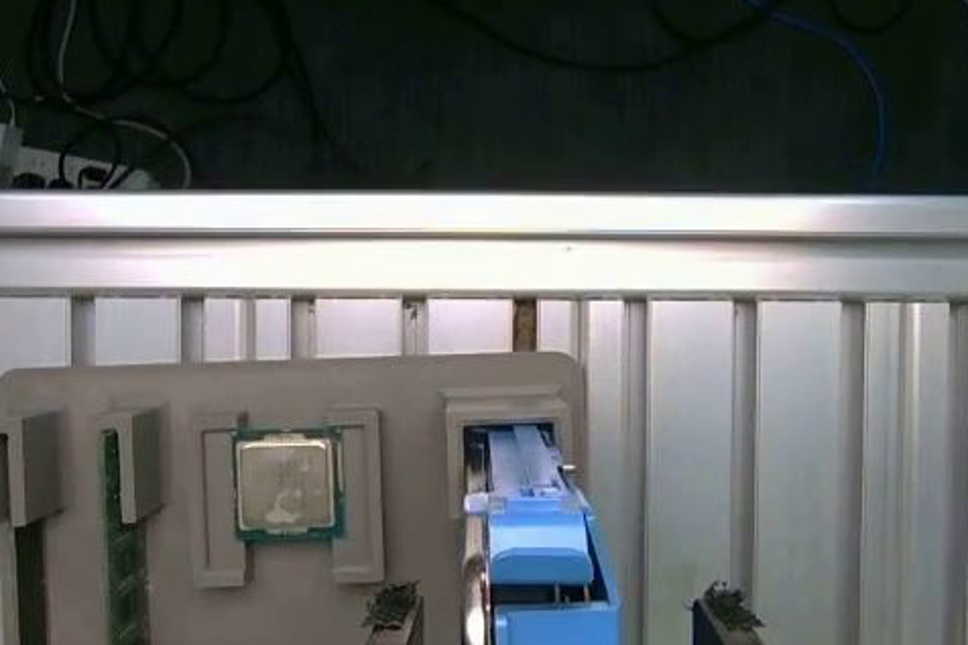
The real width of the processor chip is roughly 3.4cm.
The photo places the processor chip at a depth of 26.8cm.
